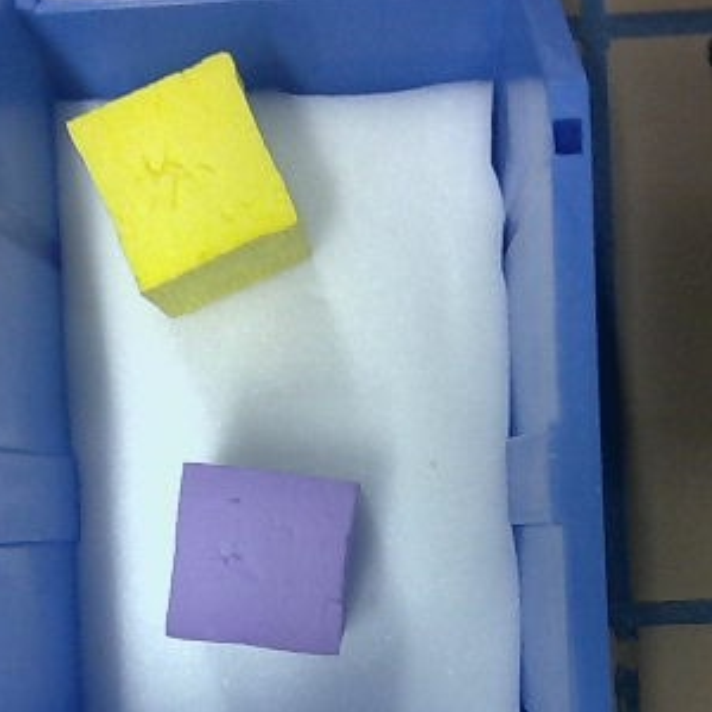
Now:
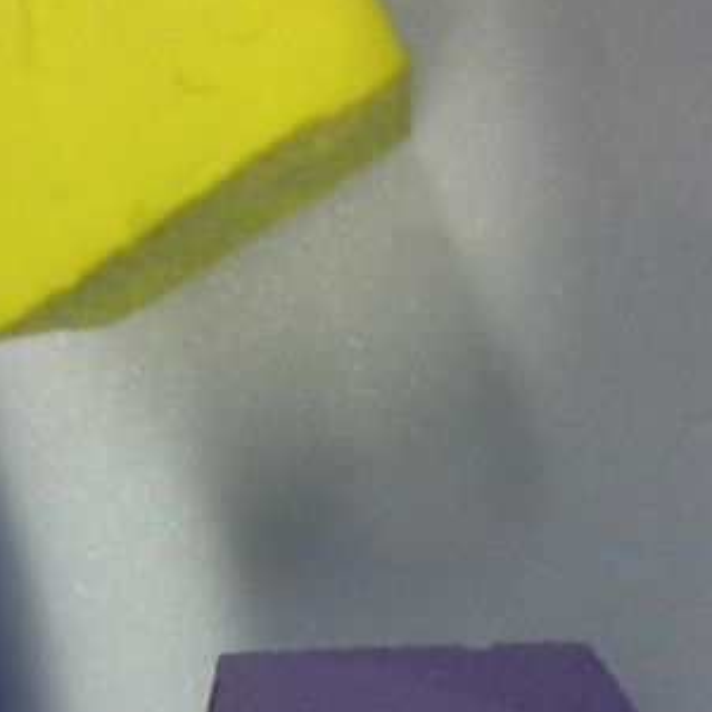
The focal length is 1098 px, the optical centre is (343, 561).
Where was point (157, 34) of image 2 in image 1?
[218, 199]
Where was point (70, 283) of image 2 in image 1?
[173, 279]
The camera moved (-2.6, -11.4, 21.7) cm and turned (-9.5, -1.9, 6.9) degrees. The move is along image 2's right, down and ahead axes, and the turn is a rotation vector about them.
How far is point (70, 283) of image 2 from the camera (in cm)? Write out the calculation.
In image 1: (173, 279)
Lens distortion: small
Without the rotation = (173, 279) rotated by (9.5, 1.9, -6.9) degrees = (156, 99)
Shift in y = 99 - 283 = -184 px
Pixels from centre = 99 - 561 = -462 px
Depth = (focal length * move down - pixels from centre * move ahead) / shift = (1098 * (-11.4) - (-462) * 21.7) / (-184) = (-12517.2 - (-10025.4)) / (-184) = -2491.8 / (-184) = 13.5 cm
